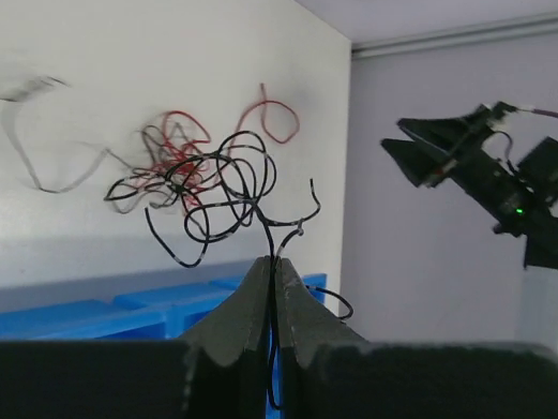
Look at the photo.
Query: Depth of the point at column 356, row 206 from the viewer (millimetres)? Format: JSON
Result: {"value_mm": 966}
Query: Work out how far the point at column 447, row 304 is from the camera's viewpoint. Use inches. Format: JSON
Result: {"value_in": 34.2}
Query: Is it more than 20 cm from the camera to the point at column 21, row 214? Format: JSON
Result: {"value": true}
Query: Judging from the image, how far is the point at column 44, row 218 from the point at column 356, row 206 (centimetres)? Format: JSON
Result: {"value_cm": 70.2}
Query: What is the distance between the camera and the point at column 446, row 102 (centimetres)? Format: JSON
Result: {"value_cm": 85.2}
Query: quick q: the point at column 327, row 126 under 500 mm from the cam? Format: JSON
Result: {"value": false}
